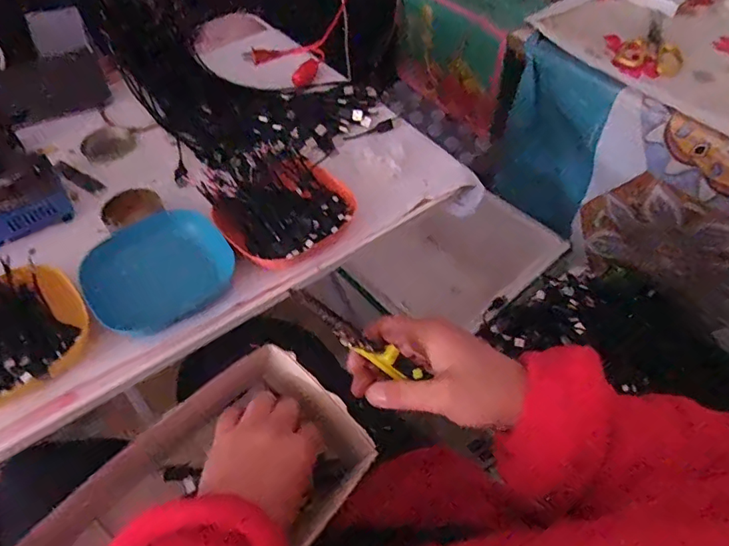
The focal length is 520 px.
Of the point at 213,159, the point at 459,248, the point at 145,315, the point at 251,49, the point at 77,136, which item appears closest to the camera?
the point at 145,315

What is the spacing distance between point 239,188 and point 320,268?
123mm

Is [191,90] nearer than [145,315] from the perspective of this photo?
No

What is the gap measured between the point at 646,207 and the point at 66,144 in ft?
2.657

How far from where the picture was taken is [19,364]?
0.434m

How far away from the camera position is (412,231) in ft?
3.481

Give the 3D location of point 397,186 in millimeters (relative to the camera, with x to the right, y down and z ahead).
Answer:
(38, -101, 602)

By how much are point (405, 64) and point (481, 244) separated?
47.0 cm

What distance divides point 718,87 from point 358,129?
46.8 centimetres

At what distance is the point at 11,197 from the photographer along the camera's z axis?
1.910ft

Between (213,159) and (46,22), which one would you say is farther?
(46,22)

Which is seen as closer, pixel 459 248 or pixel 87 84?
pixel 87 84

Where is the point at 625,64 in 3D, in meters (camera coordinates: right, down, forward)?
(0.364, -0.291, 0.719)

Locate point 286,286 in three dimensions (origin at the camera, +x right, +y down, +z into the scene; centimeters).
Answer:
(-8.1, 1.4, 53.2)

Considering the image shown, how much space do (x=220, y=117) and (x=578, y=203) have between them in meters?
0.582

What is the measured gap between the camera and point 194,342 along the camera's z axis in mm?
507

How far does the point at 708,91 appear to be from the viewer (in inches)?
26.17

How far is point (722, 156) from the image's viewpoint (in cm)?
62.6

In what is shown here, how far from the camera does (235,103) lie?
2.311 ft

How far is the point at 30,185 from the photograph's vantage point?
606 millimetres

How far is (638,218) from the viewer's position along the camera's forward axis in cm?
77.1

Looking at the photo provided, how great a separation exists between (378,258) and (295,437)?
731mm

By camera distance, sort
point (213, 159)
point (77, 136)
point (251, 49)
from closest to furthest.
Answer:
point (213, 159), point (77, 136), point (251, 49)
